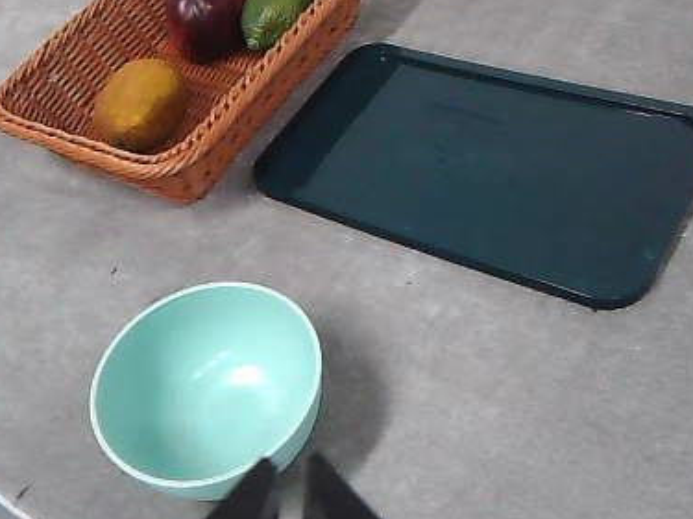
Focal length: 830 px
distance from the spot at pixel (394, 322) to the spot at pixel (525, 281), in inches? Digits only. 3.0
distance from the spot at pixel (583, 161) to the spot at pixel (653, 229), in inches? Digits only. 2.7
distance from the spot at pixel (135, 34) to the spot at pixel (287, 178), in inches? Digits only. 8.0
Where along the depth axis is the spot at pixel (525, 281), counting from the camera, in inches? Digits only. 18.8
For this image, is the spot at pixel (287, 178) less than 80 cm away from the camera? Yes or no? yes
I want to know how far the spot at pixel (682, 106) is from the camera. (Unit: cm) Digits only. 53.9
